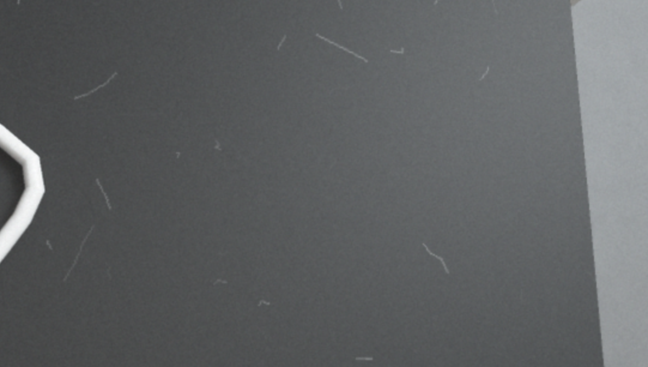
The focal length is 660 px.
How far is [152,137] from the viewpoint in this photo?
0.255 meters

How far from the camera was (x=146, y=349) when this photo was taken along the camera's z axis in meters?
0.232

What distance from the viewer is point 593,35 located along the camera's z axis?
164.6 centimetres

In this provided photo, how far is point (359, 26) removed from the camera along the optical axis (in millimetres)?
299

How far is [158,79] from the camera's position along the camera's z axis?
0.859 feet

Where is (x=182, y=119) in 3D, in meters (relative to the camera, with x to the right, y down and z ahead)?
(-0.057, -0.026, 0.261)

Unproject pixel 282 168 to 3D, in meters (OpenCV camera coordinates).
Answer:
(-0.017, -0.006, 0.269)

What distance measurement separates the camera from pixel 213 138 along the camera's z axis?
0.862 ft

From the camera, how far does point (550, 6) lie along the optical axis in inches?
13.27

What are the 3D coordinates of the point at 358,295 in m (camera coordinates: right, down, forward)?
(0.014, 0.045, 0.265)

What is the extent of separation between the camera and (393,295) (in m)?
0.269

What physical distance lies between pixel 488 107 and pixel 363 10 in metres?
0.071

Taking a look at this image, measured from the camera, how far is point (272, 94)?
27.6cm

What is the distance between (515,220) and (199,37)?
6.20 inches
